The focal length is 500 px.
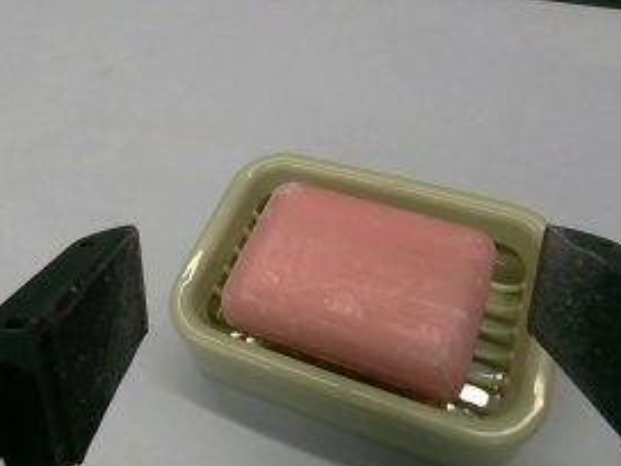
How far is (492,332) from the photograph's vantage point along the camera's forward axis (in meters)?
0.166

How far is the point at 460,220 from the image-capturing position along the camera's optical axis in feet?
0.592

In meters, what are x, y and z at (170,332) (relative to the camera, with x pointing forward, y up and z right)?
(0.194, -0.039, -0.055)

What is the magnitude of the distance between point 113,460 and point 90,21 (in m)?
0.270

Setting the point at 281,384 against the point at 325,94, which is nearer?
the point at 281,384

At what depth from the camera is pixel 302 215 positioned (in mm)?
161

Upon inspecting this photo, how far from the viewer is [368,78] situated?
0.264m

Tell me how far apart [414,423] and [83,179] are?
0.192m

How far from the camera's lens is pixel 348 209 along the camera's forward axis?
16.2cm

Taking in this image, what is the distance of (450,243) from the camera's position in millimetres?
153

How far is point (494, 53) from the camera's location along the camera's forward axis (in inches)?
10.50

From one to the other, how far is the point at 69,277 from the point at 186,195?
161mm

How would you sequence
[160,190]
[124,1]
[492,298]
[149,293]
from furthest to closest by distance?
[124,1]
[160,190]
[149,293]
[492,298]

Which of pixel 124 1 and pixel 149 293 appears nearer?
pixel 149 293

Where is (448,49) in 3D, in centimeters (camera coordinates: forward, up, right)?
(27.2, 10.0, 7.5)

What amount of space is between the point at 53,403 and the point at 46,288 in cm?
1.6

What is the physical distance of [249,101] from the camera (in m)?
0.262
